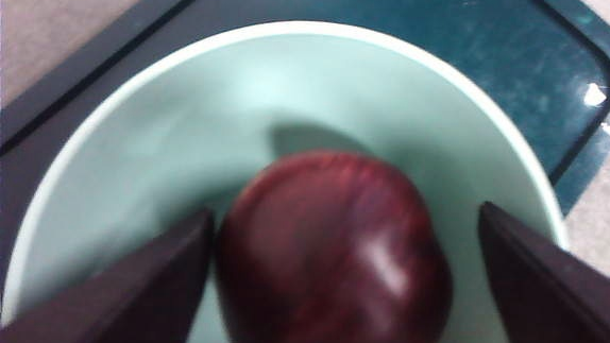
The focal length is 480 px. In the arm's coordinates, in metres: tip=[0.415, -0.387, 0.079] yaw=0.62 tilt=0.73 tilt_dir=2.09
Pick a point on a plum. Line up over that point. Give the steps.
Plum: pixel (335, 262)
Going straight down, the gripper lands at: (351, 218)
Gap right in the image ≈ -0.006 m
Gap up in the image ≈ -0.012 m
Image right, in the arm's axes = (cos(yaw), sin(yaw)) = (cos(0.62), sin(0.62)) = (0.814, 0.581)
Image up, in the arm's axes = (-sin(yaw), cos(yaw)) = (-0.581, 0.814)
Move = gap right × image right + gap up × image up = -0.006 × (0.814, 0.581) + (-0.012) × (-0.581, 0.814) = (0.002, -0.013) m
New position = tip + move = (0.415, -0.387) + (0.002, -0.013) = (0.417, -0.400) m
Distance to move = √(0.002² + (-0.013)²) = 0.013 m
Already lined up (within 0.02 m)? 0.013 < 0.02, so yes
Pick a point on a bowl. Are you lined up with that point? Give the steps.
Bowl: pixel (161, 135)
Going straight down, the gripper lands at: (351, 218)
Gap right in the image ≈ -0.051 m
Gap up in the image ≈ 0.023 m
Image right, in the arm's axes = (cos(yaw), sin(yaw)) = (cos(0.62), sin(0.62)) = (0.814, 0.581)
Image up, in the arm's axes = (-sin(yaw), cos(yaw)) = (-0.581, 0.814)
Move = gap right × image right + gap up × image up = -0.051 × (0.814, 0.581) + 0.023 × (-0.581, 0.814) = (-0.055, -0.011) m
New position = tip + move = (0.415, -0.387) + (-0.055, -0.011) = (0.360, -0.398) m
Distance to move = √((-0.055)² + (-0.011)²) = 0.056 m
Lined up (within 0.02 m)? 0.056 ≥ 0.02, so no
